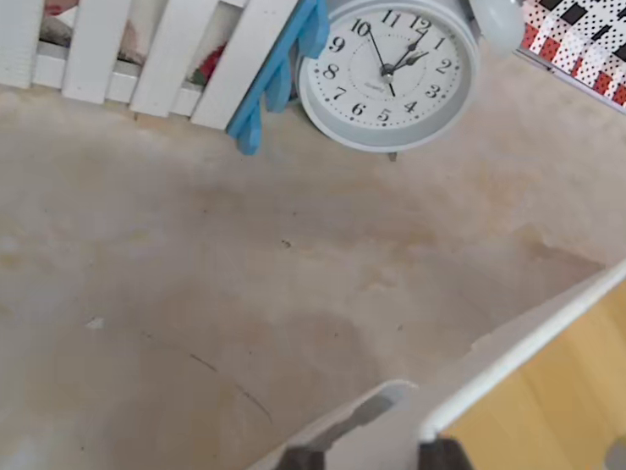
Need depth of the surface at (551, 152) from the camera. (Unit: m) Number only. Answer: 0.473
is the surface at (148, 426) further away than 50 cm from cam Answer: No.
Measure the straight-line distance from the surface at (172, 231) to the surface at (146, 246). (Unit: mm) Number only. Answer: 15
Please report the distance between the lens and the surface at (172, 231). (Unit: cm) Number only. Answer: 28.5
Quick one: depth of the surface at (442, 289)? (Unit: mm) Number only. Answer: 350
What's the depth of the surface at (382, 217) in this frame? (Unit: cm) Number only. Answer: 35.0
